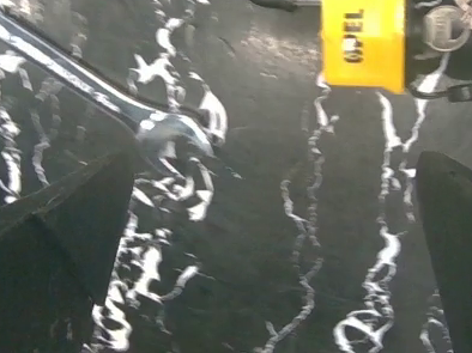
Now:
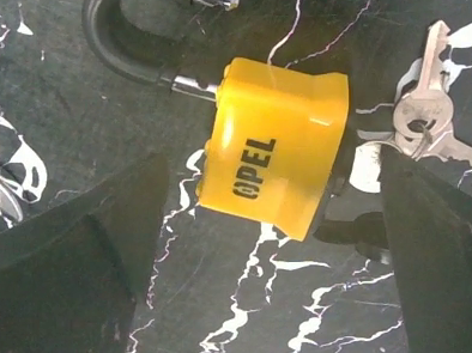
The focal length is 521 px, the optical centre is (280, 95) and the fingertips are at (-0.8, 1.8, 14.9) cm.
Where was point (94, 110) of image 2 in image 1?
[250, 50]
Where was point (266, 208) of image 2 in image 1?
[371, 69]
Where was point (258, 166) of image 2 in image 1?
[356, 33]
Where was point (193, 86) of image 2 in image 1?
out of view
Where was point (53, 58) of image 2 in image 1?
[221, 16]
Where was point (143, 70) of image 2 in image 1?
out of view
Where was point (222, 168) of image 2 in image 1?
[332, 46]
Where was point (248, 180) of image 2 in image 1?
[352, 46]
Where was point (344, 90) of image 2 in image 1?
out of view
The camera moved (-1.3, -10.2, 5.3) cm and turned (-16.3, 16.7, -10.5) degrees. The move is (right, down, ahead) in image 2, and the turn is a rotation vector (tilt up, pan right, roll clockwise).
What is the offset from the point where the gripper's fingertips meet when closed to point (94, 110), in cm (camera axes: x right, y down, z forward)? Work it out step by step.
Same point in image 1: (250, 50)
Lens distortion: small
Without the rotation = (250, 50) rotated by (16.3, -16.7, 10.5) degrees = (107, -137)
Disparity in y = -137 - 110 = -247 px
Pixels from centre = -137 - 95 = -232 px
Depth = (focal length * move down - pixels from centre * move ahead) / disparity = (521 * (-10.2) - (-232) * 5.3) / (-247) = (-5314.2 - (-1229.6)) / (-247) = -4084.6 / (-247) = 16.5 cm
Right of the camera = (x - centre x) * depth / focal length = (94 - 280) * 16.5 / 521 = -5.9 cm
Down from the camera = (y - centre y) * depth / focal length = (110 - 95) * 16.5 / 521 = 0.5 cm
Offset = (right, down, depth) - fingertips = (-5.9, 0.5, 16.5) - (-0.8, 1.8, 14.9) = (-5.1, -1.3, 1.6) cm
If I closed now, would that point be between the fingertips? no
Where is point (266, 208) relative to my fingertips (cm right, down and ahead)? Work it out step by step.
Same point in image 1: (371, 69)
Lens distortion: small
Without the rotation = (371, 69) rotated by (16.3, -16.7, 10.5) degrees = (236, -81)
Disparity in y = -81 - 208 = -289 px
Pixels from centre = -81 - 95 = -176 px
Depth = (focal length * move down - pixels from centre * move ahead) / disparity = (521 * (-10.2) - (-176) * 5.3) / (-289) = (-5314.2 - (-932.8)) / (-289) = -4381.4 / (-289) = 15.2 cm
Right of the camera = (x - centre x) * depth / focal length = (266 - 280) * 15.2 / 521 = -0.4 cm
Down from the camera = (y - centre y) * depth / focal length = (208 - 95) * 15.2 / 521 = 3.3 cm
Offset = (right, down, depth) - fingertips = (-0.4, 3.3, 15.2) - (-0.8, 1.8, 14.9) = (0.4, 1.5, 0.3) cm
If I closed now, would that point be between the fingertips? maybe
